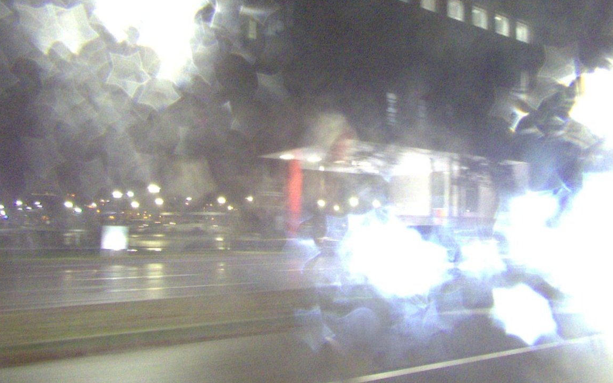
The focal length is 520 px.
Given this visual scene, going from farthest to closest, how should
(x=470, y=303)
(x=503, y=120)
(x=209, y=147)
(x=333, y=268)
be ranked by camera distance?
(x=503, y=120) > (x=209, y=147) > (x=333, y=268) > (x=470, y=303)

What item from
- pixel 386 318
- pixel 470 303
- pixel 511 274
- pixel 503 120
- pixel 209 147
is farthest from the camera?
pixel 503 120

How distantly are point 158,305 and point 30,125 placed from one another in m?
14.9

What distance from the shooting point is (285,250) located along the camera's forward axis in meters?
23.9

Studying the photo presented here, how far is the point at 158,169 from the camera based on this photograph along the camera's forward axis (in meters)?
24.4

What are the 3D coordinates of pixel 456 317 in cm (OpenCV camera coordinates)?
(221, 180, 784)

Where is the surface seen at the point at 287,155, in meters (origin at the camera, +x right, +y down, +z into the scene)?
(-1.77, -3.16, 48.44)

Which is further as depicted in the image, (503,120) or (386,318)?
(503,120)

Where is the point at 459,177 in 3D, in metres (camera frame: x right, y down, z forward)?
(10.33, -0.90, 36.28)

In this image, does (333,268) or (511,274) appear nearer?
(511,274)

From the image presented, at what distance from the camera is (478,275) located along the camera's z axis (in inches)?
453

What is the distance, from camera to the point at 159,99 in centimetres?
2267

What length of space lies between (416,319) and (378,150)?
2389 cm

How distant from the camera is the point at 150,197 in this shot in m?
29.5

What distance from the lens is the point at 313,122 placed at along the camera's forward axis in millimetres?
39810

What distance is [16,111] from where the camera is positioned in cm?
1912

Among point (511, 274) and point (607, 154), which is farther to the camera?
point (607, 154)

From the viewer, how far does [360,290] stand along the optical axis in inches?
342

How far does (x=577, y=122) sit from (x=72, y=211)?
119 ft

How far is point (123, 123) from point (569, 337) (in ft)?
64.5

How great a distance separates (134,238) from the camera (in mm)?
27764

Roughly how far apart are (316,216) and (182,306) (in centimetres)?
2839

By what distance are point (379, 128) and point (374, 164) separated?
2.45m
